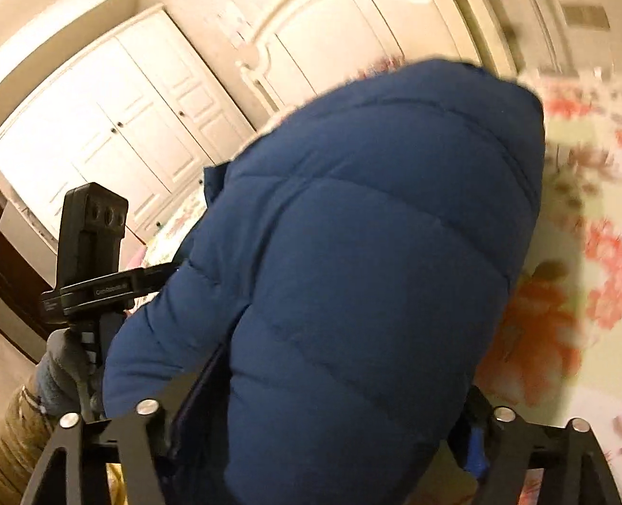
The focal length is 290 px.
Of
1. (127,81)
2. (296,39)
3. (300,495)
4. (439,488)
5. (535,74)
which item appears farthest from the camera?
(127,81)

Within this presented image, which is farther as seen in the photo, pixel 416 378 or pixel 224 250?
pixel 224 250

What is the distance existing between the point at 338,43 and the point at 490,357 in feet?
4.972

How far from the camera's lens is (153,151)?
6.044ft

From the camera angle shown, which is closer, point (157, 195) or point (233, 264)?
point (233, 264)

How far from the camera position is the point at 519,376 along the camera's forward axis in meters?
0.095

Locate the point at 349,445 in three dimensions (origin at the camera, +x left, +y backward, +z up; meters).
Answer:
(-0.009, -0.062, -0.048)

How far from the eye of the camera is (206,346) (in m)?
0.095

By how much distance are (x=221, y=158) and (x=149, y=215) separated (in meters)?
0.714

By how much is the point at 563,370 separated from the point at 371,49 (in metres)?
1.429

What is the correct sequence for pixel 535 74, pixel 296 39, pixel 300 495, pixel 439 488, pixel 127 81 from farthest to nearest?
pixel 127 81 → pixel 296 39 → pixel 535 74 → pixel 439 488 → pixel 300 495

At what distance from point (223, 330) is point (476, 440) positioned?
0.087 metres

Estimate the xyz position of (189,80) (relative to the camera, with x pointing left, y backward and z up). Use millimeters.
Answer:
(945, -1880, 1353)

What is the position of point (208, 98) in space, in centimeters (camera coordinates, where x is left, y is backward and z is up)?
(80.9, -202.5, 123.2)

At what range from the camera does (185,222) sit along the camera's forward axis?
547 millimetres

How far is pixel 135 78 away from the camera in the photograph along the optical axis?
1.615m

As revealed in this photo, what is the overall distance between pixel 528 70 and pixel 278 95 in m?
1.515

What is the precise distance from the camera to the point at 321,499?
5.8cm

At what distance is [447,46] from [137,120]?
1.959 meters

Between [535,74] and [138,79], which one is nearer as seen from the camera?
[535,74]

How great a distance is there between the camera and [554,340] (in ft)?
0.309

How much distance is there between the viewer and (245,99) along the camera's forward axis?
210.9cm

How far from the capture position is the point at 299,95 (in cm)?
165.6
